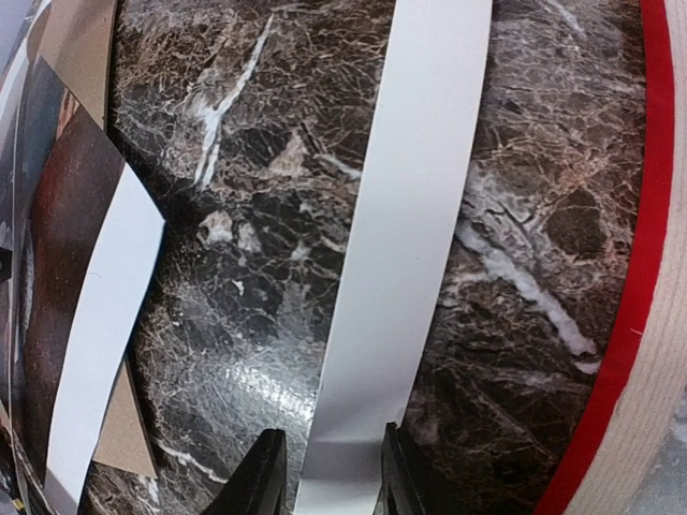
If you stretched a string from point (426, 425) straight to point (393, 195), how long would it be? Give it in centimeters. approx. 6.4 cm
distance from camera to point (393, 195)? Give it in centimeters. approx. 9.7 cm
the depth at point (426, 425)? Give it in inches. approx. 3.6 in
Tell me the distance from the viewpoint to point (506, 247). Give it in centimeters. approx. 8.6 cm
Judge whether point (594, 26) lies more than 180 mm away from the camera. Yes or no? no
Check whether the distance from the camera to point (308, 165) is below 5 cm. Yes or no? no
